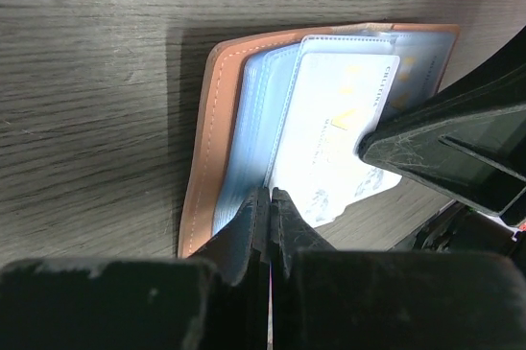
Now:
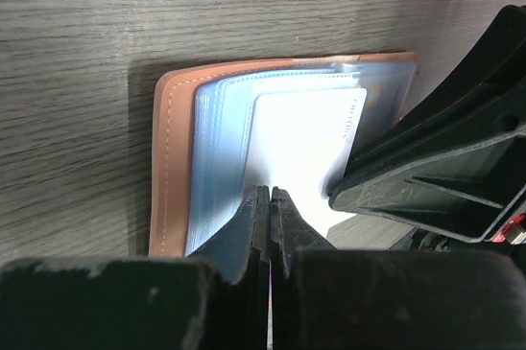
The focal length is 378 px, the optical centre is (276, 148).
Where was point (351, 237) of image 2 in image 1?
[364, 229]
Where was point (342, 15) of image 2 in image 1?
[377, 13]
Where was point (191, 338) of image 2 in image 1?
on the gripper
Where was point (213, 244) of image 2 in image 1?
on the gripper
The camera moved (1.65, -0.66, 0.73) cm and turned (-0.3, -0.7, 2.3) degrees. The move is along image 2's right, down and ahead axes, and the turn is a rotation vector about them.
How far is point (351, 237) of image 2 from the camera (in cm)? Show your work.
Same point in image 1: (364, 229)
Lens distortion: small
Corrected for the turn = (364, 229) rotated by (0.3, 0.7, -2.3) degrees = (372, 223)
Parallax in x = 372 − 351 = 21 px
Pixels from centre = 372 − 276 = 96 px
Depth = (focal length × move right − pixels from centre × move ahead) ÷ parallax = (378 × 1.65 − 96 × 0.73) ÷ 21 = (623.7 − 70.08) ÷ 21 = 553.62 ÷ 21 = 26.4 cm
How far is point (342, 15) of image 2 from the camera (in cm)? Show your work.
Same point in image 1: (377, 13)
Lens distortion: small
Corrected for the turn = (377, 13) rotated by (0.3, 0.7, -2.3) degrees = (377, 6)
Parallax in x = 377 − 342 = 35 px
Pixels from centre = 377 − 276 = 101 px
Depth = (focal length × move right − pixels from centre × move ahead) ÷ parallax = (378 × 1.65 − 101 × 0.73) ÷ 35 = (623.7 − 73.73) ÷ 35 = 549.97 ÷ 35 = 15.7 cm
